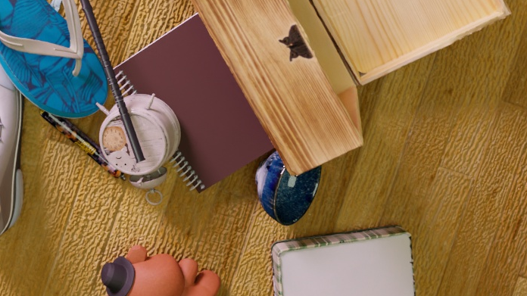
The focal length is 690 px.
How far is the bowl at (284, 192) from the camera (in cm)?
96.3
